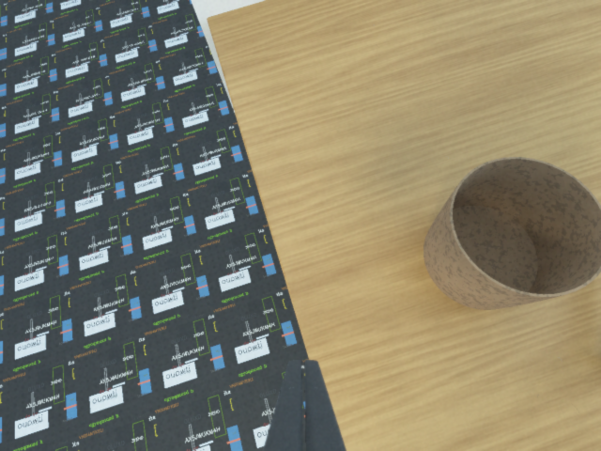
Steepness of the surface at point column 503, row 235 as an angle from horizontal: 0 deg
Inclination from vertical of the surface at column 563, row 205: 1 deg
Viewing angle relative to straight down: 21 deg
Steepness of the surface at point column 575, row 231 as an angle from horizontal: 89 deg
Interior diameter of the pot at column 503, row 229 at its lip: 3.8 inches
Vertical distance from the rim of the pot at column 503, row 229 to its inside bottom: 3.0 inches
